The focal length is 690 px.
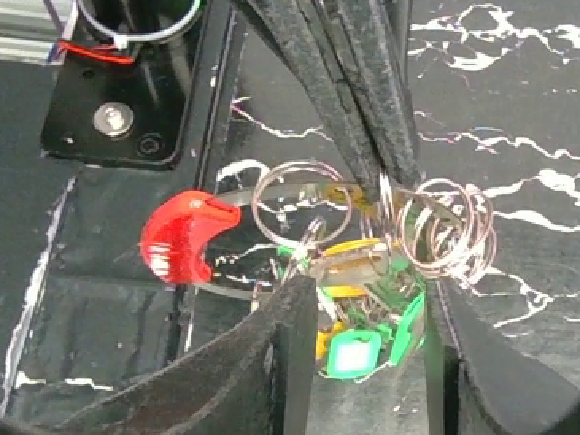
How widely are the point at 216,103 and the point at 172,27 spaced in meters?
0.046

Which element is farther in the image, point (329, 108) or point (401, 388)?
point (401, 388)

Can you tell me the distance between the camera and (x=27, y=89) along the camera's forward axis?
39.1 cm

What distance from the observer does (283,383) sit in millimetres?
110

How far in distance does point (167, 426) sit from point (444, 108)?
0.340 m

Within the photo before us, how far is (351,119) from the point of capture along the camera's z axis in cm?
13.0

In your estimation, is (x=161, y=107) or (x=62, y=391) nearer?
(x=62, y=391)

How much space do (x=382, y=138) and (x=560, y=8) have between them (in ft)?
1.128

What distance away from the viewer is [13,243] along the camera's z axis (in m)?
0.357

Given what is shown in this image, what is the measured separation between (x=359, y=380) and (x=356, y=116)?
21.8cm

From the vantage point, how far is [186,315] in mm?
343

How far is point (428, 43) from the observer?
0.404 meters

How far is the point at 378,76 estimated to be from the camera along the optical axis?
0.126 m

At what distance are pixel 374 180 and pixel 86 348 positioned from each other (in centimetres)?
24.1

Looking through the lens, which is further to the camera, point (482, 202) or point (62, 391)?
point (482, 202)

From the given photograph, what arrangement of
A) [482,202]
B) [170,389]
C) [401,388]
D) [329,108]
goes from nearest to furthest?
[170,389] → [329,108] → [401,388] → [482,202]

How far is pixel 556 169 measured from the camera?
37.0cm

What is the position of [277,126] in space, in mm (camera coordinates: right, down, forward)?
(-5, -50, 383)

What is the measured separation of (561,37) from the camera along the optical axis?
0.407 m

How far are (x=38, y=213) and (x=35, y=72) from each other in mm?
84

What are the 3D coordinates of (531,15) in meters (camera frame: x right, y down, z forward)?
(0.152, -0.128, 0.413)

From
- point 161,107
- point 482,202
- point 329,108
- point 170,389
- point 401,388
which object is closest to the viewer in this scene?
point 170,389

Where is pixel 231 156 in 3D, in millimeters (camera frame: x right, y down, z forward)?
(-29, -32, 375)
